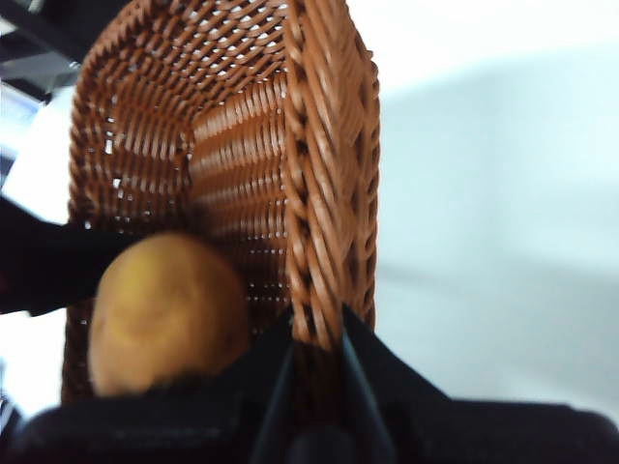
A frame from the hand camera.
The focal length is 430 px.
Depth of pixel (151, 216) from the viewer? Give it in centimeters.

About 25.5 centimeters.

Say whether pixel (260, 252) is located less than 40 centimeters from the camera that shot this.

Yes.

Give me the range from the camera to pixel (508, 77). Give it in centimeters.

About 31.5 centimeters.

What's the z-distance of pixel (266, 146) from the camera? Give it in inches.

About 8.7 inches.

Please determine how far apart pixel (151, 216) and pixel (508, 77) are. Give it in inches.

About 10.3 inches.

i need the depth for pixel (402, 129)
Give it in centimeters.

About 35.4 centimeters.

